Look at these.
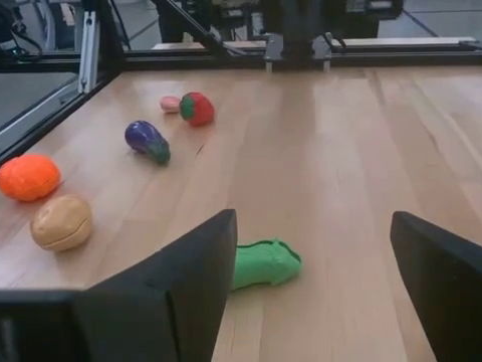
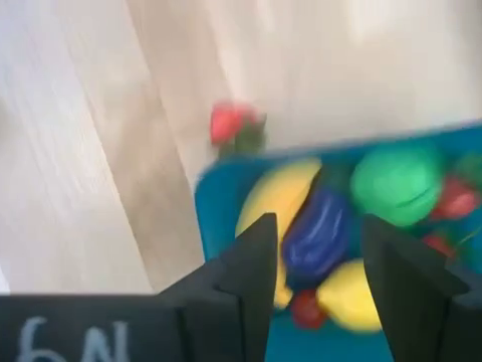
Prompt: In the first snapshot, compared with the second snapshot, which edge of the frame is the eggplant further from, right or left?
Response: right

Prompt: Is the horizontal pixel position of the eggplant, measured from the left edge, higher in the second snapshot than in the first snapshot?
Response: yes

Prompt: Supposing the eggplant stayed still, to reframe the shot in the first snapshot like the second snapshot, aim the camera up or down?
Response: up

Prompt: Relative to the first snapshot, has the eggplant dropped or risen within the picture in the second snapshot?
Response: dropped

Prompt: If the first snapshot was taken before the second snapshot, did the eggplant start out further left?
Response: yes

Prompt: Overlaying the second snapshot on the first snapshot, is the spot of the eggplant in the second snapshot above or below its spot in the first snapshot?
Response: below

